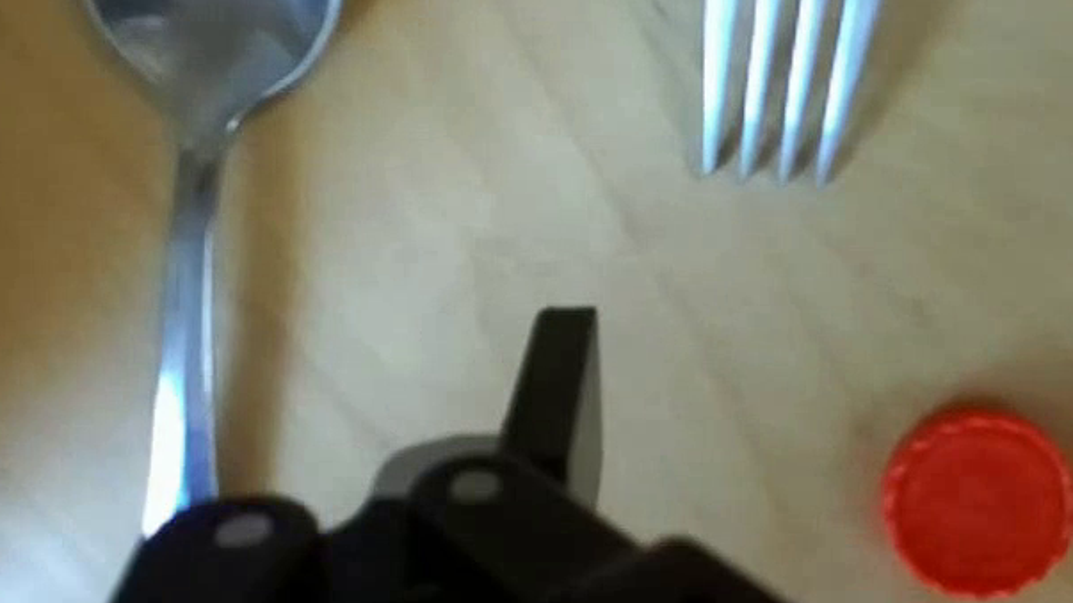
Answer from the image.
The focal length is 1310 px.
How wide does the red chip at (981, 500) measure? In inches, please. 1.3 in
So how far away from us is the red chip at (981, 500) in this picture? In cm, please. 21.6 cm
